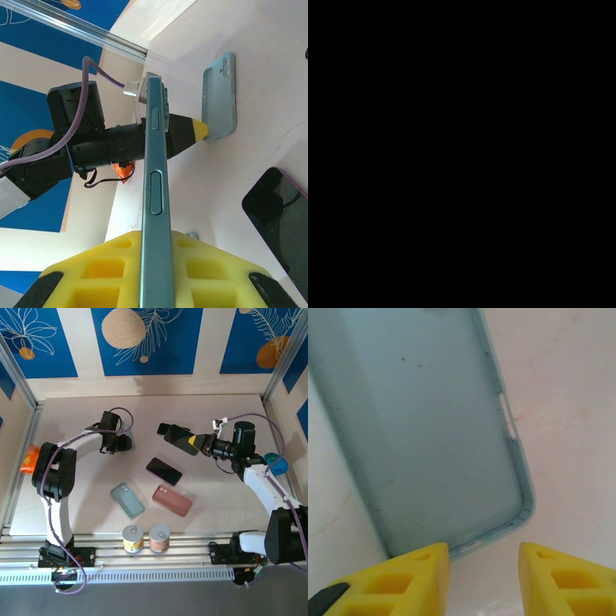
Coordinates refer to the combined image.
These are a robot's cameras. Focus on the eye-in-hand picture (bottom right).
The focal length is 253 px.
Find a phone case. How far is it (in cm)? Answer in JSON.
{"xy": [415, 418], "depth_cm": 11.1}
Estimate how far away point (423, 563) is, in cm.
7.4
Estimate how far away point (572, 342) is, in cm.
14.0
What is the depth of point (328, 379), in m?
0.099
